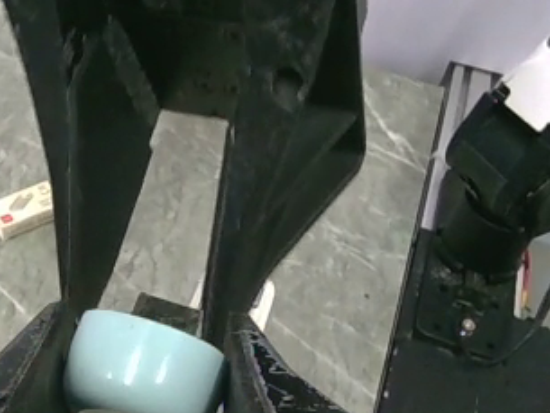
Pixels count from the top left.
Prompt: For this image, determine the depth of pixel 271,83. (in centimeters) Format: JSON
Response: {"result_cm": 16.6}

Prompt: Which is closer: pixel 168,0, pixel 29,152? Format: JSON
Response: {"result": "pixel 168,0"}

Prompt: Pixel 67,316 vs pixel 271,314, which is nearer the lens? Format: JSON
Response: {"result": "pixel 67,316"}

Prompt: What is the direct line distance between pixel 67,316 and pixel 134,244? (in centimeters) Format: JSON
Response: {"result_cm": 42.2}

